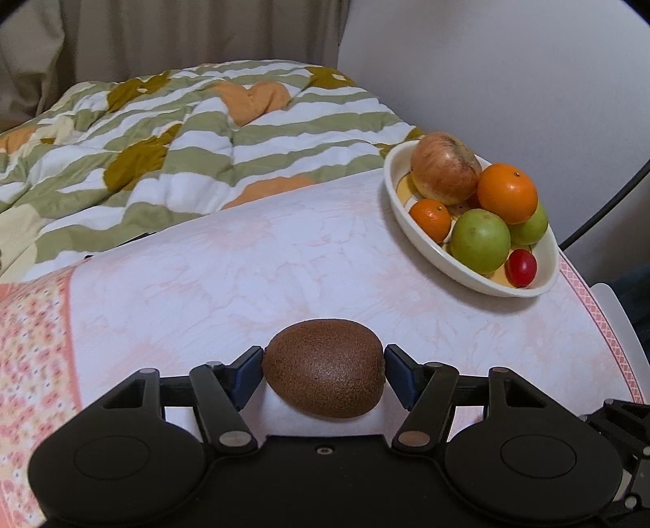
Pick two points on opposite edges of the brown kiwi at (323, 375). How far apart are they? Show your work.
True size ~ 4.9 cm
Edge pixels: (323, 319), (323, 416)
Size in pixels = 416 - 319 = 97 px
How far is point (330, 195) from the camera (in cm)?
26.8
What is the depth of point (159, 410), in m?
0.071
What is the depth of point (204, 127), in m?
0.529
